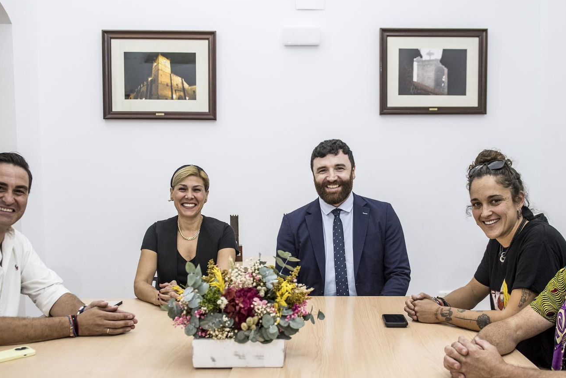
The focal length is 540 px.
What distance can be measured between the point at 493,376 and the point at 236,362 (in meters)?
0.78

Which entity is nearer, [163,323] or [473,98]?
[163,323]

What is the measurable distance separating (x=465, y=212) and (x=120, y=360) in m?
2.81

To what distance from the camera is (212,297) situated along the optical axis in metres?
1.68

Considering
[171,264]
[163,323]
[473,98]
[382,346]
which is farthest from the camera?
[473,98]

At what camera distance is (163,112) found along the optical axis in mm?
3976

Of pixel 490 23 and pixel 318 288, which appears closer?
pixel 318 288

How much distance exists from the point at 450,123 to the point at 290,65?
1.26m

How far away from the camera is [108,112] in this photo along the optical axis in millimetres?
3979

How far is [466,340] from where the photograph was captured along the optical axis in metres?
1.56

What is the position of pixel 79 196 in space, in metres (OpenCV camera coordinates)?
(-1.52, 0.06, 4.05)

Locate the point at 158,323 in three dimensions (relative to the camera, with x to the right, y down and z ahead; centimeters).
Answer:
(-53, 58, 229)

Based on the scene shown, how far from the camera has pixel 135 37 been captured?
3.97 meters

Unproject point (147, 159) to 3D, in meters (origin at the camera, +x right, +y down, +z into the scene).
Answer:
(-1.00, -0.21, 4.02)

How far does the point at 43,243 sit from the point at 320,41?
253 centimetres

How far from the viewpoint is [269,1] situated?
400cm

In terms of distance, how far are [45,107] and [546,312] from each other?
11.8 feet

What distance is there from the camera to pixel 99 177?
404 centimetres

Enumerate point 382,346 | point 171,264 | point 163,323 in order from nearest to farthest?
point 382,346 → point 163,323 → point 171,264

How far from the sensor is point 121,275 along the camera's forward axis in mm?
4078

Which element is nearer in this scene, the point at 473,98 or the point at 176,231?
the point at 176,231

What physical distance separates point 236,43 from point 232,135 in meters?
0.67

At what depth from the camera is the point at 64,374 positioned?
64.4 inches
